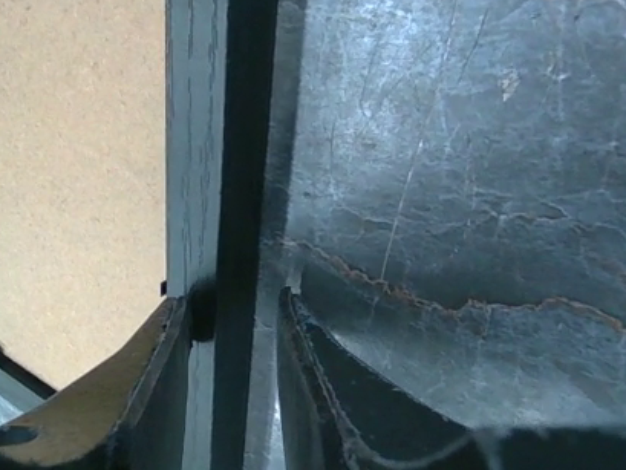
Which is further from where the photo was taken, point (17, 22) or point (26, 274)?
point (26, 274)

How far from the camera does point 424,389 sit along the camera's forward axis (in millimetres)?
142

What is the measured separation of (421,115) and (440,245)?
0.081 ft

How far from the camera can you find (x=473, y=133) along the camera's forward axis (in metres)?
0.115

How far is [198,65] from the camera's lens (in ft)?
0.404

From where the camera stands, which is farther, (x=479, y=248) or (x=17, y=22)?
(x=17, y=22)

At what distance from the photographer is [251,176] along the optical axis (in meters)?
0.138

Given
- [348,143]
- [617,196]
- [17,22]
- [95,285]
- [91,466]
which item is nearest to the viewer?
[91,466]

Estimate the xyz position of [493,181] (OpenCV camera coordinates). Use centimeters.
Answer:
(3.0, -0.9, 11.7)

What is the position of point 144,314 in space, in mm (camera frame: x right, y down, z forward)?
(-44, 21, 170)

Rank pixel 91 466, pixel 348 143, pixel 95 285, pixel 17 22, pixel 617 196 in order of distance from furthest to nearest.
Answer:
pixel 95 285 → pixel 17 22 → pixel 348 143 → pixel 617 196 → pixel 91 466

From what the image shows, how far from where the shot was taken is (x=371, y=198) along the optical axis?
0.130 meters

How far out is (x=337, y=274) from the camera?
0.142 metres

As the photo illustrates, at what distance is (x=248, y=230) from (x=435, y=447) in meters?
0.083

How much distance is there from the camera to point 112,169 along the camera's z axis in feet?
0.504

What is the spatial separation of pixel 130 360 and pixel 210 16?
0.062m

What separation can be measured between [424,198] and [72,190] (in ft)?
0.300

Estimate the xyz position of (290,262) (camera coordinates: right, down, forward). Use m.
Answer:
(-0.005, 0.006, 0.148)

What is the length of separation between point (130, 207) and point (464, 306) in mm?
79

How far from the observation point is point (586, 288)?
0.380 feet

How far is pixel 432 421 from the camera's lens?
0.079 meters
